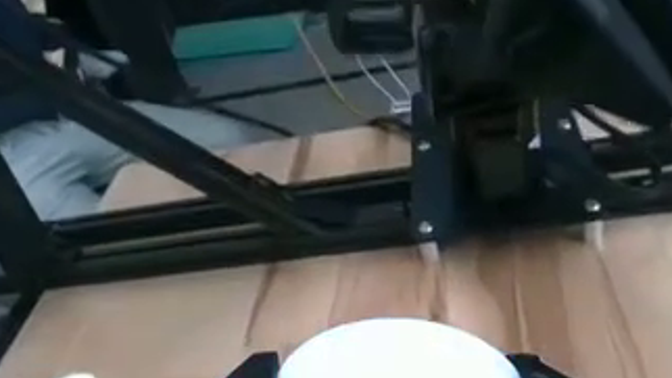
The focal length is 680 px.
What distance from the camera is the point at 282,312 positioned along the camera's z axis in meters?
0.446

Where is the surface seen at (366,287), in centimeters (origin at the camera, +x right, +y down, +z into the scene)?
(2.0, 6.6, 44.8)

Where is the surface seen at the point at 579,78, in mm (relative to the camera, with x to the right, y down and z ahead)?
(79, -35, 224)

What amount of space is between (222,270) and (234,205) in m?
0.060

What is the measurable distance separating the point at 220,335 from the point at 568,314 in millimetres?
219

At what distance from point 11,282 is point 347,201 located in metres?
0.272

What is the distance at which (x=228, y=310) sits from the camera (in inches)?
18.15

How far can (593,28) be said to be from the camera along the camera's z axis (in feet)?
0.700

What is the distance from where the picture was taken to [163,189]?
628 mm

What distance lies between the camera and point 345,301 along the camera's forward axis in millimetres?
440

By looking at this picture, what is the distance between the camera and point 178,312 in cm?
47.1

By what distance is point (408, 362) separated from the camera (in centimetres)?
9.5

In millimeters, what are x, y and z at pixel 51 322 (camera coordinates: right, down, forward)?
(-211, 99, 494)

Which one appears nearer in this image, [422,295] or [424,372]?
[424,372]

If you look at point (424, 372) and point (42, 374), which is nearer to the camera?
point (424, 372)

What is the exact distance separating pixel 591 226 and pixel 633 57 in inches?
9.73

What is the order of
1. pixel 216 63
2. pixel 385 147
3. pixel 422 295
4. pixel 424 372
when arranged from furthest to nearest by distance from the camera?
pixel 216 63 → pixel 385 147 → pixel 422 295 → pixel 424 372

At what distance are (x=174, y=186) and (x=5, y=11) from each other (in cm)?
21.7

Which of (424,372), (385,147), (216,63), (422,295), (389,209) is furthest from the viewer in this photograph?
(216,63)

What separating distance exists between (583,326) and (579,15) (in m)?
0.217

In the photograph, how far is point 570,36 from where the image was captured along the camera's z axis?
22.3cm

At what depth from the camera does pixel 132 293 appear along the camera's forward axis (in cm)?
50.4

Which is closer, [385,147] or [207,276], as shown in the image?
[207,276]
